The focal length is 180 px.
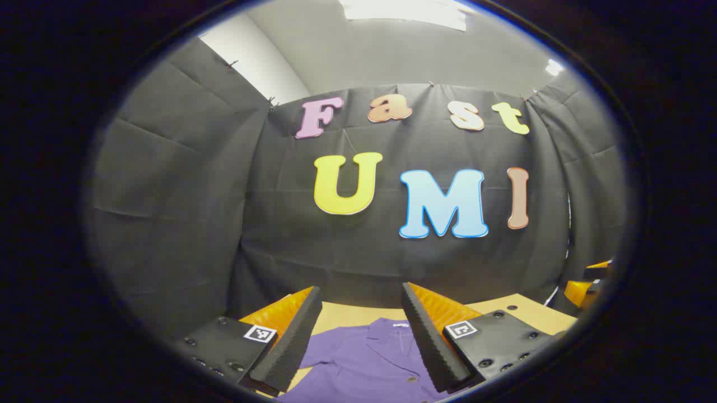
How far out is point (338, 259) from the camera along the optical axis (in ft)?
1.74

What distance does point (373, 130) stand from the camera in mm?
600

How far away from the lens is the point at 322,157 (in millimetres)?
614

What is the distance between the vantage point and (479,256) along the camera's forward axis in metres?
0.44

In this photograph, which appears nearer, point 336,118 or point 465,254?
point 465,254

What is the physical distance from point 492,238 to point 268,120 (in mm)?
1109

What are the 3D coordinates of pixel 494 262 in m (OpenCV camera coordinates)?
(0.441, 0.213, 0.429)

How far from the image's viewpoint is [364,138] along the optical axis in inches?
23.66

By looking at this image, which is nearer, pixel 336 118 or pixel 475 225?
pixel 475 225

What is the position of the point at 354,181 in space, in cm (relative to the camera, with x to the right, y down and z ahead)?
(-1.3, -8.9, 58.1)

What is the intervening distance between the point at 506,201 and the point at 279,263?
2.725 feet

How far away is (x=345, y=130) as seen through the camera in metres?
0.63

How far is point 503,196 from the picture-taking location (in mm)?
458

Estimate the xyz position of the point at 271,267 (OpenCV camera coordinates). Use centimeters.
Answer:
(-32.5, 26.4, 57.7)

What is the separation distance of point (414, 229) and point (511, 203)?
14.75 inches

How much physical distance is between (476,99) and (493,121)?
0.15 metres

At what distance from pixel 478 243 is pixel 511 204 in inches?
8.13

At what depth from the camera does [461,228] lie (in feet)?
1.51

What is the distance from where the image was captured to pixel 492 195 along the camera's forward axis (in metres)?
0.47

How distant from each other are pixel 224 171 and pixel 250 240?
1.132 ft
